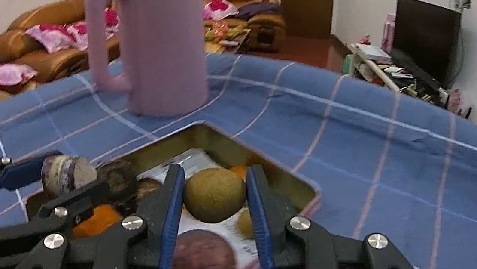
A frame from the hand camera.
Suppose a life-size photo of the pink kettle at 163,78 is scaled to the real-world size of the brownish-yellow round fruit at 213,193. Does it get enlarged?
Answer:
no
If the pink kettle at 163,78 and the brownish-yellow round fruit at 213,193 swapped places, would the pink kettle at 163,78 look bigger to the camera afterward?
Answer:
yes
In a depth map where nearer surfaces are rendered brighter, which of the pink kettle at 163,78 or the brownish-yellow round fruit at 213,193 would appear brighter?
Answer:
the brownish-yellow round fruit
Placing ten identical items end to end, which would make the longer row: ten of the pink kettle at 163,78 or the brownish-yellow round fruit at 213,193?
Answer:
the pink kettle
